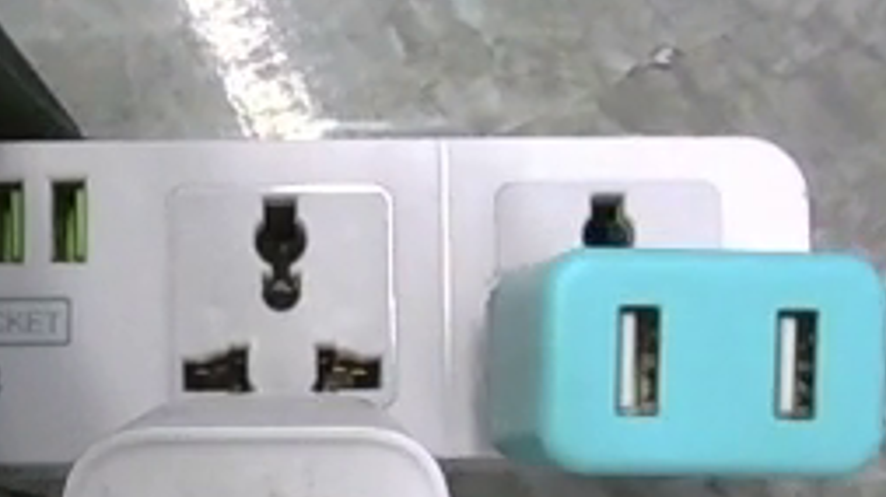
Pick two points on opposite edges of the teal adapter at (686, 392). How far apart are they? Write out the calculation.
True size ≈ 2.5 cm
Endpoints: (685, 473), (690, 252)
Apparent size = √((690 - 685)² + (473 - 252)²) = 221 px
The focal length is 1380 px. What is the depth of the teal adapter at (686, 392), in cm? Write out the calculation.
Distance = focal length · true size / apparent size = 1380 · 2.5 / 221 = 15.6 cm
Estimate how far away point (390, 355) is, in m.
0.205
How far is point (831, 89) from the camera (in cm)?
24.1
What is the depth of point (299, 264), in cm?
20.6
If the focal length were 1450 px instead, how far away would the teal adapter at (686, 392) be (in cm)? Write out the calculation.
Distance = focal length · true size / apparent size = 1450 · 2.5 / 221 = 16.4 cm
